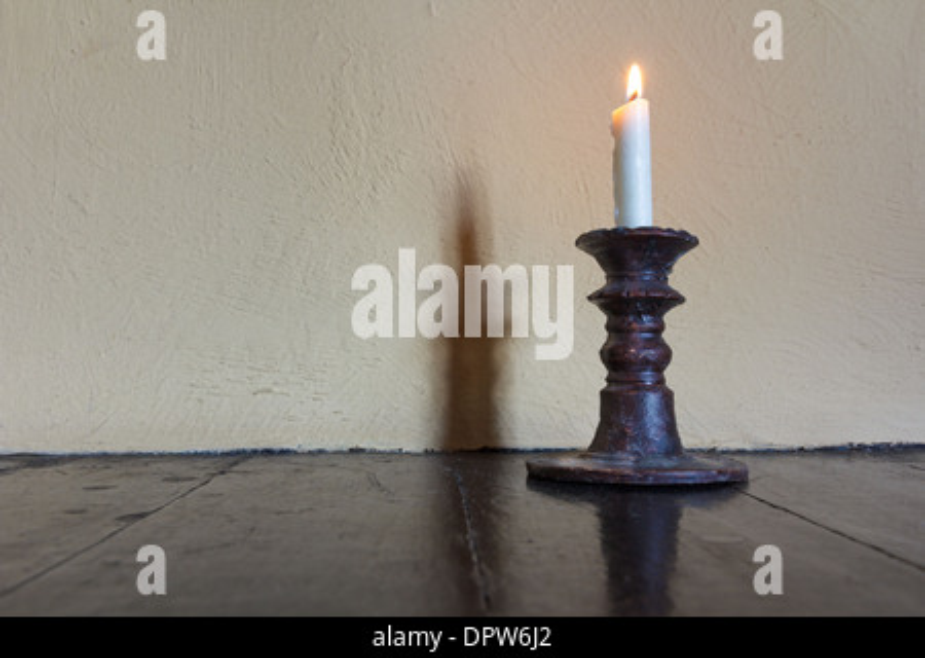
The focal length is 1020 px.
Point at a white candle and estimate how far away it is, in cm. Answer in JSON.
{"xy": [632, 157], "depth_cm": 58.0}
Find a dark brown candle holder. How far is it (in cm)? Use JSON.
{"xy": [638, 373], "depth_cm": 57.9}
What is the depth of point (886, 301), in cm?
75.9
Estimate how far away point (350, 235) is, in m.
0.736
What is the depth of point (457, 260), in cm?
73.7
